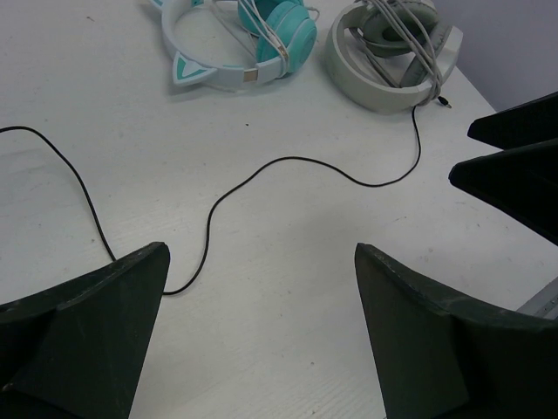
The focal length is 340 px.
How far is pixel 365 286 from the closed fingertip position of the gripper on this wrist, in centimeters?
4.6

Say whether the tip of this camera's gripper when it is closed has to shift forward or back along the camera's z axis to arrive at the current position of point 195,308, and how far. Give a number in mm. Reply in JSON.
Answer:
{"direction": "forward", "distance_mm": 144}

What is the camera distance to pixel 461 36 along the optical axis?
0.483m

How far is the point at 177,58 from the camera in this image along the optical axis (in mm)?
388

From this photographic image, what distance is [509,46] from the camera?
0.614 metres

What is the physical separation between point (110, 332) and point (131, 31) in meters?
0.433

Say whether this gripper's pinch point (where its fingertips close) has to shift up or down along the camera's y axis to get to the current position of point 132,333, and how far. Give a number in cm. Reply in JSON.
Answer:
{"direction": "down", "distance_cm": 2.5}

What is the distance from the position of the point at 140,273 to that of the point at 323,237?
264mm

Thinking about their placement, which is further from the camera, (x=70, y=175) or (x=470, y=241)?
(x=470, y=241)

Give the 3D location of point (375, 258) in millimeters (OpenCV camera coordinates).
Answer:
(36, 16, 121)

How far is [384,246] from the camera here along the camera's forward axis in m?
0.386

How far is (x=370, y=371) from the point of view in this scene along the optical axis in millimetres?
315

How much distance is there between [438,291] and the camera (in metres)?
0.091

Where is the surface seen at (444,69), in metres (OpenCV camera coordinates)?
(0.236, -0.197, 0.466)

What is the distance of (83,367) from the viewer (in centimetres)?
8.7

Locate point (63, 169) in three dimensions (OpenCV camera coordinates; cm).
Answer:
(-19.4, -4.0, 31.5)

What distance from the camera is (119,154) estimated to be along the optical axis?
13.38 inches

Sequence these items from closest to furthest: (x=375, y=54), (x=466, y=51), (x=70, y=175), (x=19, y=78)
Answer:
(x=70, y=175) → (x=19, y=78) → (x=375, y=54) → (x=466, y=51)

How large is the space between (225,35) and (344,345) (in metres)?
0.422

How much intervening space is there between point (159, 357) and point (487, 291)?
36.9 cm

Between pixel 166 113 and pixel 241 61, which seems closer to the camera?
pixel 166 113

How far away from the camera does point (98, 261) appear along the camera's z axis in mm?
287

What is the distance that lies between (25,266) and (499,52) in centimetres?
79.1

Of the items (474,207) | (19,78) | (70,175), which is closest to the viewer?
(70,175)

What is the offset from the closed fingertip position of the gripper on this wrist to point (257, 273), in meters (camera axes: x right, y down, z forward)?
(-0.009, 0.041, 0.176)

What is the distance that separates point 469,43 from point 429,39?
276 millimetres

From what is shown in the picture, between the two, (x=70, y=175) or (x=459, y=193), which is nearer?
(x=70, y=175)
